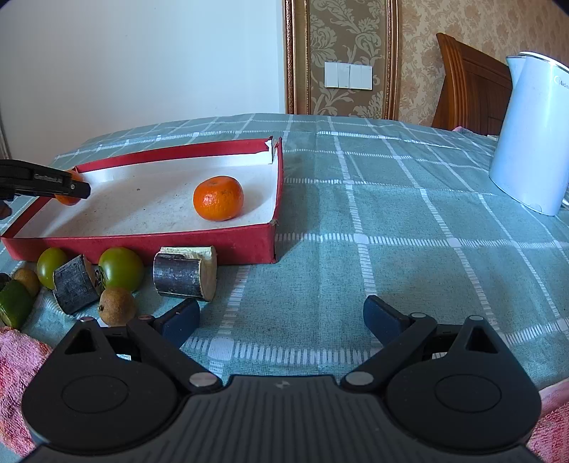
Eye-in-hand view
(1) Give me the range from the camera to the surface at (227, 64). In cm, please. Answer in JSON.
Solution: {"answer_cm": 74.0}
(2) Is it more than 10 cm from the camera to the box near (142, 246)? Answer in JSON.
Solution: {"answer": true}
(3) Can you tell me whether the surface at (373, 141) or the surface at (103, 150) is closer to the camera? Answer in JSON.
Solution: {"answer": "surface at (373, 141)"}
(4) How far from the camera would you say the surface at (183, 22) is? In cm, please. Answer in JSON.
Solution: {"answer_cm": 61.7}
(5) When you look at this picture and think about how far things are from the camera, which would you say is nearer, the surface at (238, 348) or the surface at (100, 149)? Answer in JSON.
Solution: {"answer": "surface at (238, 348)"}
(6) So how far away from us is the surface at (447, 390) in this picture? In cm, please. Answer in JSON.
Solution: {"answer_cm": 4.5}
